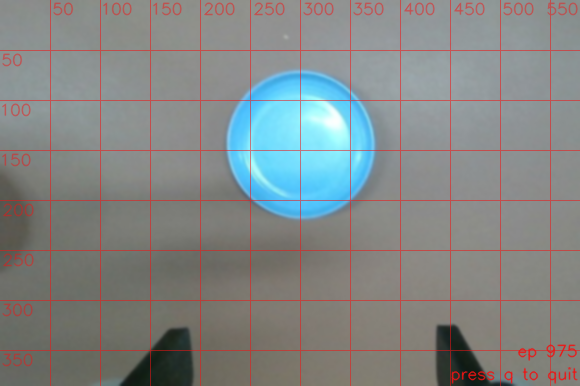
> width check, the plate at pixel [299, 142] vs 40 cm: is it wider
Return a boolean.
False
